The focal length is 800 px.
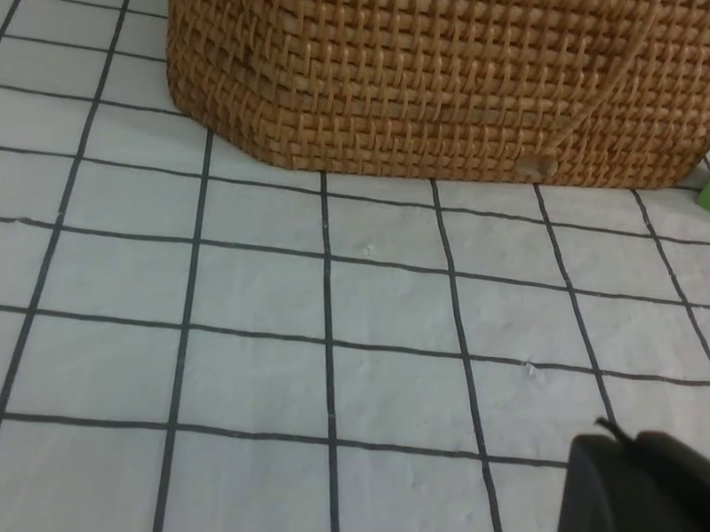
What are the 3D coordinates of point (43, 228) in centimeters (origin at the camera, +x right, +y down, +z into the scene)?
(-10.5, -1.3, 26.5)

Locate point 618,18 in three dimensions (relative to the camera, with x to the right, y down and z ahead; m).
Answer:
(0.094, -0.089, 0.298)

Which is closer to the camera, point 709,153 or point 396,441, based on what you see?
point 396,441

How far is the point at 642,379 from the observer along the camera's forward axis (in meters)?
0.281

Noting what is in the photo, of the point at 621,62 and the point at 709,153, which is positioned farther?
the point at 709,153

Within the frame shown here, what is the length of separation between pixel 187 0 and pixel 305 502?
191 mm

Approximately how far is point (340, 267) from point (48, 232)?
10.1 centimetres

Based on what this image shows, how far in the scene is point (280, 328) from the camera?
10.17 inches

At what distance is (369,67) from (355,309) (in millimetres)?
89

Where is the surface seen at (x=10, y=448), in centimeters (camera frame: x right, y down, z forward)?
(-9.1, 4.8, 20.6)

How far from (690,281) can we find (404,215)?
116mm

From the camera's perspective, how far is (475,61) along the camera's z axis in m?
0.300

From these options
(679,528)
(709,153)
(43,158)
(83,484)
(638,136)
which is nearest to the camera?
(679,528)

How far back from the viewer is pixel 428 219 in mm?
316

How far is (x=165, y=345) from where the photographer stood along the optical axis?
9.53 inches

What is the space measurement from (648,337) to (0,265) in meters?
0.225

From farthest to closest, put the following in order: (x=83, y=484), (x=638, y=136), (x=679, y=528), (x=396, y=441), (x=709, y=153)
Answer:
(x=709, y=153) > (x=638, y=136) > (x=396, y=441) > (x=83, y=484) > (x=679, y=528)

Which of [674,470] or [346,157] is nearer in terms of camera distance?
[674,470]

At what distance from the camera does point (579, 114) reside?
32.3 cm

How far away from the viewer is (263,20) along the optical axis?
27.9 cm

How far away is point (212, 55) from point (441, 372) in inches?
5.74

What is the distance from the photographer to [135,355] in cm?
23.7

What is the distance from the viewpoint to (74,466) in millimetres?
207
